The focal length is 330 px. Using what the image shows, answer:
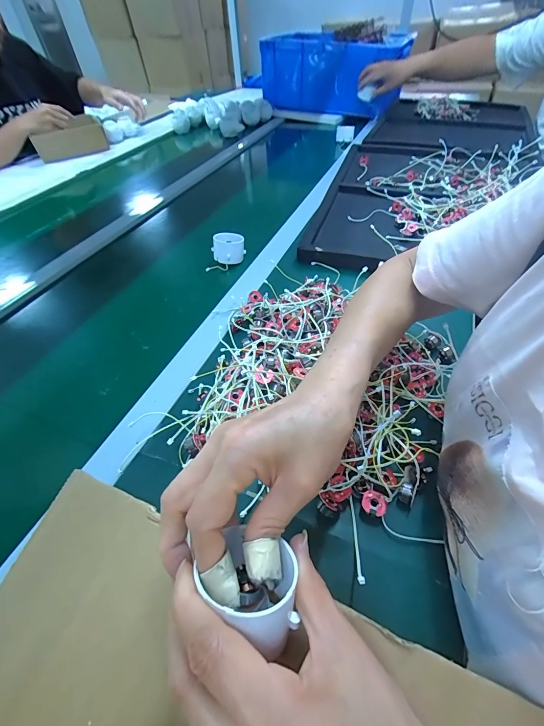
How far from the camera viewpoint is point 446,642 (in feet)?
0.741

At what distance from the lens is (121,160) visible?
1.051 meters

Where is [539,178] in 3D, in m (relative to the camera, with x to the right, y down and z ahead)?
(0.168, -0.116, 0.205)

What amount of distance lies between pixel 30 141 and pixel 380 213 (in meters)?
1.117

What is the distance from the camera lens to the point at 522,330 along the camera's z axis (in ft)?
0.642

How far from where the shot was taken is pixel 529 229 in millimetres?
203

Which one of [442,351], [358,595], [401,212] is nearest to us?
[358,595]

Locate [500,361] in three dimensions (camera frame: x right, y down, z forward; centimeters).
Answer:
(14.4, -0.1, 20.6)

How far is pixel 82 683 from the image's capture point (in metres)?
0.182

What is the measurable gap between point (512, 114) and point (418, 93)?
328 millimetres

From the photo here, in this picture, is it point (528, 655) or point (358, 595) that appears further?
point (358, 595)

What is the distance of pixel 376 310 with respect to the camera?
0.268 metres

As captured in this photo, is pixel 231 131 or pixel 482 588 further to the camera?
pixel 231 131

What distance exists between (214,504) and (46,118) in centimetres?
137.2

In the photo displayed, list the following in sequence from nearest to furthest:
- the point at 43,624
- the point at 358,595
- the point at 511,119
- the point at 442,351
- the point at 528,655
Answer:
the point at 528,655
the point at 43,624
the point at 358,595
the point at 442,351
the point at 511,119

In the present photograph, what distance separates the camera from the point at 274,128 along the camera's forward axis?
1166 mm

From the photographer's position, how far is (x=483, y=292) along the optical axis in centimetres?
24.9

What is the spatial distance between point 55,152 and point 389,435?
1350mm

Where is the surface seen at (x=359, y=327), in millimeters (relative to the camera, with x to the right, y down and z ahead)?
(68, -27, 254)

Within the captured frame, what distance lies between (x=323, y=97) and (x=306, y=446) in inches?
59.17

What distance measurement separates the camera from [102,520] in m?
0.219

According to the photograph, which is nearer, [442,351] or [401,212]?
[442,351]

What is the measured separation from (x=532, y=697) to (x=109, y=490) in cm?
25.6
